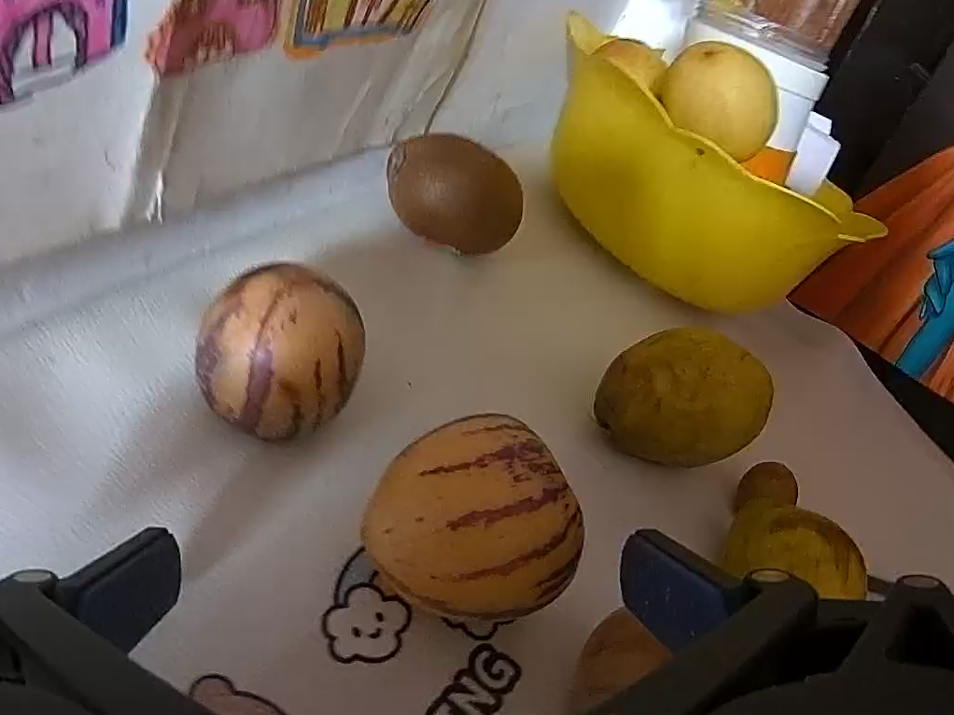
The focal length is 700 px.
To place the olive fruit at column 684, row 396 at the horizontal centre of the image, should we move it left or right? Left.
Toward the olive fruit at column 684, row 396: must the striped tan fruit at column 474, row 514 shift left or right in the frame? Right.
Would the robot find the striped tan fruit at column 474, row 514 too wide for its fingers, which open to 20 mm? Reply YES or NO. YES.
would the olive fruit at column 684, row 396 travel farther from the camera or closer to it on its way to the striped tan fruit at column 474, row 514? Closer.
Picture-wise, does getting the olive fruit at column 684, row 396 to the striped tan fruit at column 474, row 514 require moving it down or up? Down.
